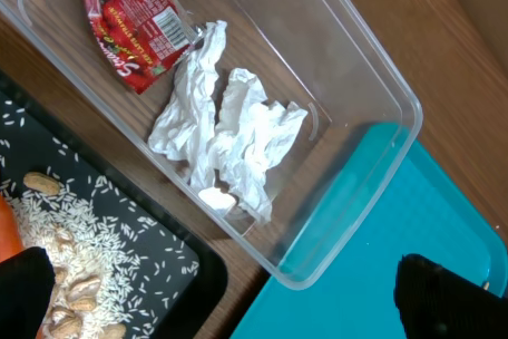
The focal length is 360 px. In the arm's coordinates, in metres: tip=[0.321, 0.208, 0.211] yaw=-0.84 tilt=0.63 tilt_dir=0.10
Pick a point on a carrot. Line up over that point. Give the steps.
Carrot: pixel (5, 229)
Where the gripper would land: (118, 190)
Offset right in the image ~ -0.077 m
Offset up in the image ~ -0.022 m
Image right, in the arm's axes = (cos(yaw), sin(yaw)) = (cos(-0.84), sin(-0.84)) = (0.667, -0.745)
Image up, in the arm's axes = (-sin(yaw), cos(yaw)) = (0.745, 0.667)
Move = offset right * image right + offset up * image up = -0.077 * (0.667, -0.745) + (-0.022) * (0.745, 0.667) = (-0.068, 0.043) m
New position = tip + move = (0.321, 0.208) + (-0.068, 0.043) = (0.253, 0.251) m
Distance to move = sqrt((-0.068)**2 + 0.043**2) = 0.080 m
Lined up before moving (within 0.02 m)? 0.080 >= 0.02, so no
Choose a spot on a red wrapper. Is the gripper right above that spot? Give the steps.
Red wrapper: pixel (124, 15)
Where the gripper would land: (118, 190)
Offset right in the image ~ -0.001 m
Offset up in the image ~ 0.138 m
Image right, in the arm's axes = (cos(yaw), sin(yaw)) = (cos(-0.84), sin(-0.84)) = (0.667, -0.745)
Image up, in the arm's axes = (-sin(yaw), cos(yaw)) = (0.745, 0.667)
Move = offset right * image right + offset up * image up = -0.001 * (0.667, -0.745) + 0.138 * (0.745, 0.667) = (0.102, 0.093) m
New position = tip + move = (0.321, 0.208) + (0.102, 0.093) = (0.423, 0.301) m
Distance to move = sqrt(0.102**2 + 0.093**2) = 0.138 m
Lined up (within 0.02 m)? 0.138 >= 0.02, so no
